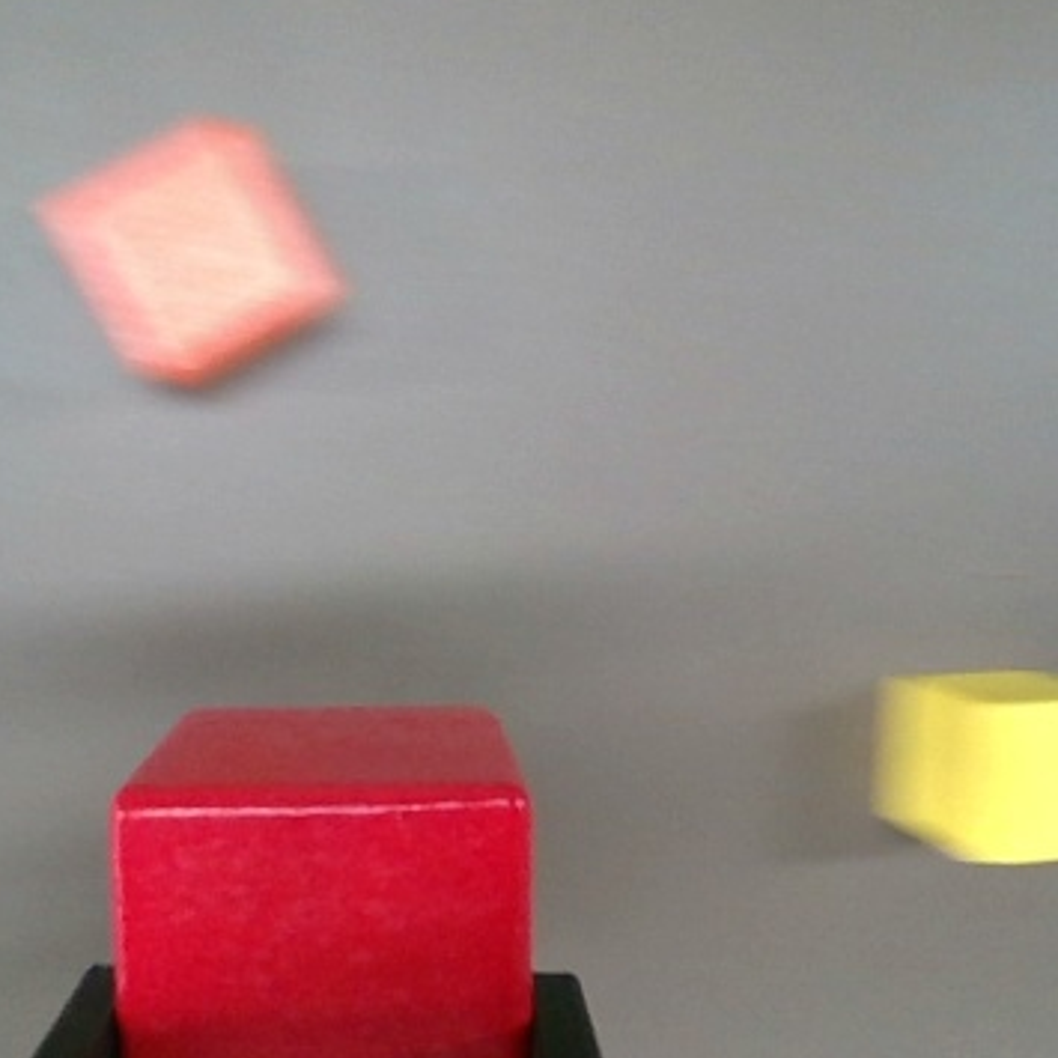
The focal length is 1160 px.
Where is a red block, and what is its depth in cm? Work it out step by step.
Location: (323, 865)
Edges: (118, 944), (529, 939)
Size in the image = √((529 - 118)² + (944 - 939)²) = 411 px
Physical size ≈ 5.0 cm
Distance = focal length × physical size / size in the image = 1160 × 5.0 / 411 = 14.1 cm
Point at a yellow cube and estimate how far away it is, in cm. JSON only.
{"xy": [1005, 767], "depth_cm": 34.3}
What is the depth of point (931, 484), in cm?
37.5
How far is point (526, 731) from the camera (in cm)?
36.5
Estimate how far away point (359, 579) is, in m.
0.35
